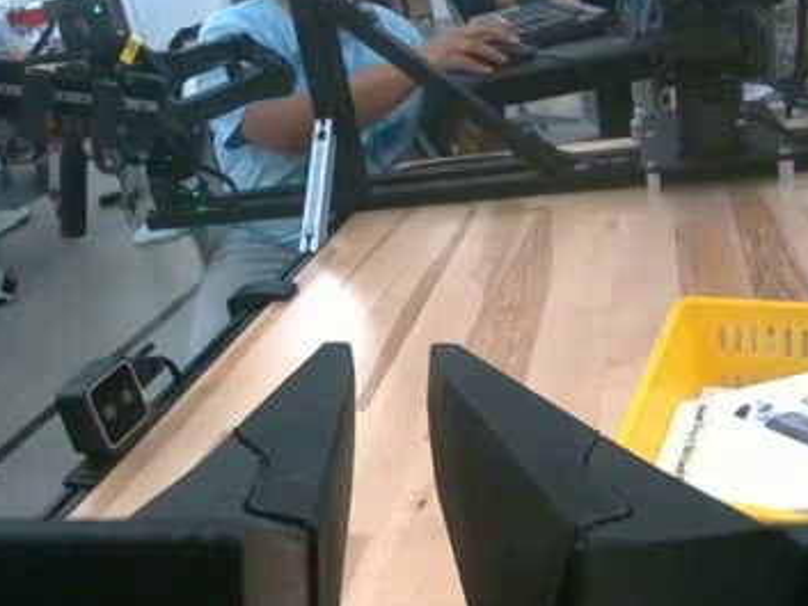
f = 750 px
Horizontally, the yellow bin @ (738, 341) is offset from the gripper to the right.
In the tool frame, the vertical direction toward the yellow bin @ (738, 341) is down.
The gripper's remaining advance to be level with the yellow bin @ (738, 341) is 22.1 centimeters.
